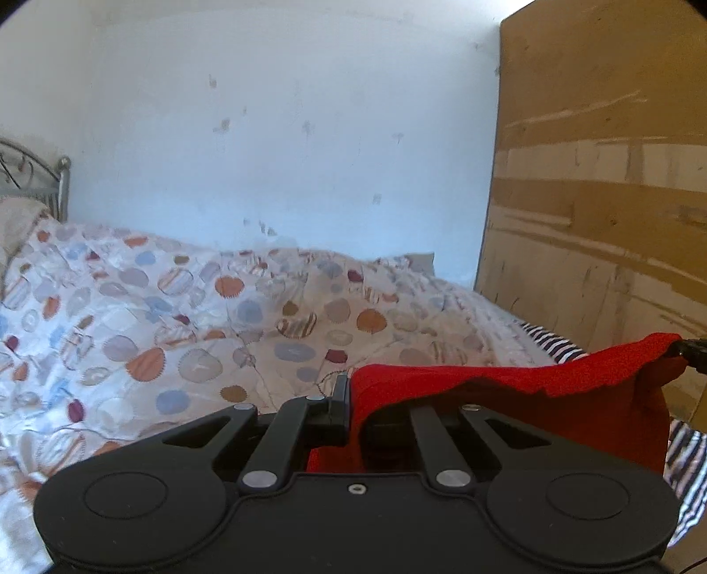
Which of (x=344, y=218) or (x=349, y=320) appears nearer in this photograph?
(x=349, y=320)

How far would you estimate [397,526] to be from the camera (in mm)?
47

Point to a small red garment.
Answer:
[530,389]

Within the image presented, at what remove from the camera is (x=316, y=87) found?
1284 mm

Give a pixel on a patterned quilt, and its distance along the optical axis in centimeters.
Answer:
[199, 318], 55.4 centimeters

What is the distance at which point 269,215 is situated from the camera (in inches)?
56.22

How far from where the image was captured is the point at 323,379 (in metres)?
0.481

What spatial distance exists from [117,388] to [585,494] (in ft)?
1.571

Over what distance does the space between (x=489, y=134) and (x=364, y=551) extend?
1.850 metres

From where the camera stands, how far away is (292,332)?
588 mm

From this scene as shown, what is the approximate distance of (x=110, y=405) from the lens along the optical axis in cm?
32.5

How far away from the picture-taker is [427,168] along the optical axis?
4.887ft

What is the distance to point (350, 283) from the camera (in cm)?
74.2

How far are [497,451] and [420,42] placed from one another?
6.089ft

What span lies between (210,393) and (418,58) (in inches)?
67.28

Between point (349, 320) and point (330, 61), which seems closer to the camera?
point (349, 320)

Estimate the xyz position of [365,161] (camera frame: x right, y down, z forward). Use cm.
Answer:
(3.1, -66.2, 143.4)

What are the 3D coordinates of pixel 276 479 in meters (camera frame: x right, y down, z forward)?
(-0.017, 0.036, 0.060)

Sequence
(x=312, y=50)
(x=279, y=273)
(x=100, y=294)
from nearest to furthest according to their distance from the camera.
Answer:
(x=100, y=294), (x=279, y=273), (x=312, y=50)

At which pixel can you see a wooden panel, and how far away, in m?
[596,198], 0.886 m
